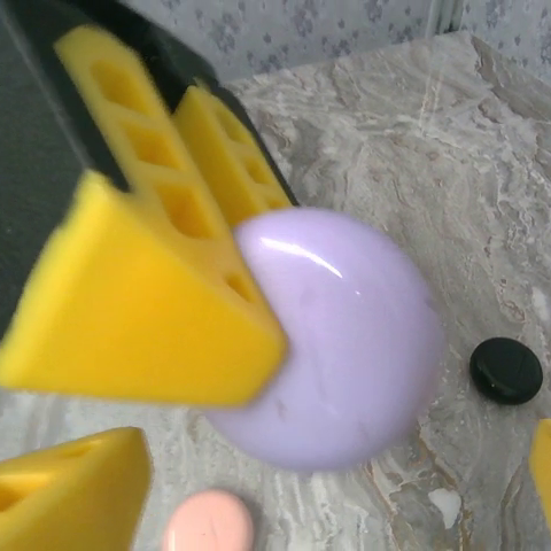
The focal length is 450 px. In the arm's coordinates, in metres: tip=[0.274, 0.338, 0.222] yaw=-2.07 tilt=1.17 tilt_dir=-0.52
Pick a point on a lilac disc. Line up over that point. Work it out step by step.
Lilac disc: pixel (350, 299)
Where the gripper would land: (341, 445)
Gap right in the picture ≈ 0.000 m
Gap up in the picture ≈ 0.009 m
Picture right, in the arm's axes = (cos(yaw), sin(yaw)) = (cos(-2.07), sin(-2.07)) = (-0.479, -0.878)
Picture up, in the arm's axes = (-sin(yaw), cos(yaw)) = (0.878, -0.479)
Move = gap right × picture right + gap up × picture up = 0.000 × (-0.479, -0.878) + 0.009 × (0.878, -0.479) = (0.008, -0.004) m
Target = tip + move = (0.274, 0.338) + (0.008, -0.004) = (0.282, 0.334) m
Distance to move = √(0.008² + (-0.004)²) = 0.009 m
Lined up to begin with (within 0.02 m)? 0.009 < 0.02, so yes
